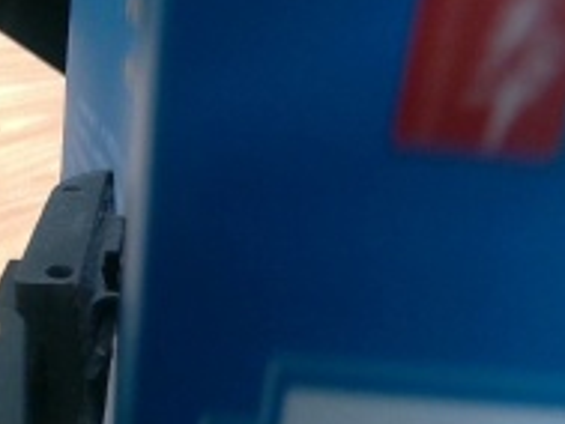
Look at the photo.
Need depth of point (455, 201) from the camera. (in centimetres) Digits only.
Answer: 5.3
Depth of point (1, 356) from the viewer in centimetres? Digits only.
Answer: 7.1
depth of point (43, 303)
(in centimetres) Digits only.
Answer: 8.2
